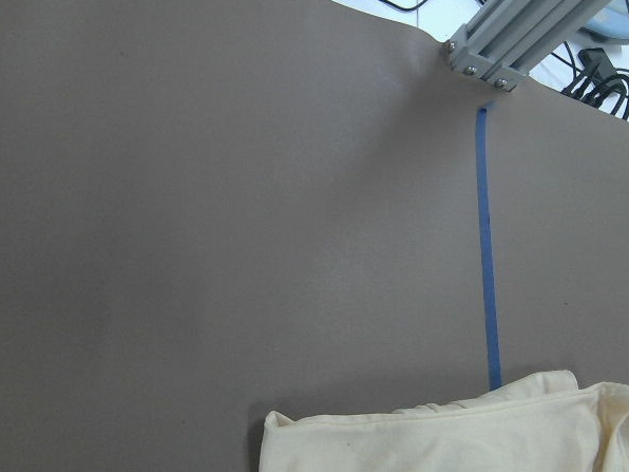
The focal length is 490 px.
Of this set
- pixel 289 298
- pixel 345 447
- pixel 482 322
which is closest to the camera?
pixel 345 447

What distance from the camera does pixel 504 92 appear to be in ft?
1.458

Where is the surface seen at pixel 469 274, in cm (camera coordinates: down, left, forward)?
(2.7, -11.1, 35.5)

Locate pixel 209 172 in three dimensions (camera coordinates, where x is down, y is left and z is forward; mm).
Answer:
(-40, 66, 306)

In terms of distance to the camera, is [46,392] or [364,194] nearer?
[46,392]

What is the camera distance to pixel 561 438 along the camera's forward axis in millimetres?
329

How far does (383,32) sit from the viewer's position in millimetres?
413

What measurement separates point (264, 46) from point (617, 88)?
0.535 meters

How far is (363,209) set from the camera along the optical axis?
34.1 cm

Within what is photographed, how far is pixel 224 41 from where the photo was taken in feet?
1.142

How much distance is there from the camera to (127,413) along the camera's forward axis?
0.241m

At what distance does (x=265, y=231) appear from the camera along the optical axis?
1.005ft

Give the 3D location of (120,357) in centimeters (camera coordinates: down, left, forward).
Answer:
(6.2, 9.9, 24.9)

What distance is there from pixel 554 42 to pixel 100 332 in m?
0.387

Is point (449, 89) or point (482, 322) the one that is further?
point (449, 89)

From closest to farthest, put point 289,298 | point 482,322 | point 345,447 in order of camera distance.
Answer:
point 345,447, point 289,298, point 482,322

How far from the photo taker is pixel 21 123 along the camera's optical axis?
27.4 centimetres

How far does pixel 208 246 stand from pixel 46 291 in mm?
87

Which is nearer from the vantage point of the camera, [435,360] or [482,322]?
[435,360]

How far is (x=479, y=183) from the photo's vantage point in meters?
0.393

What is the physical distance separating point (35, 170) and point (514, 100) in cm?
38.7

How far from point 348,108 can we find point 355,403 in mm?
211

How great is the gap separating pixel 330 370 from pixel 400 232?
11.1 cm
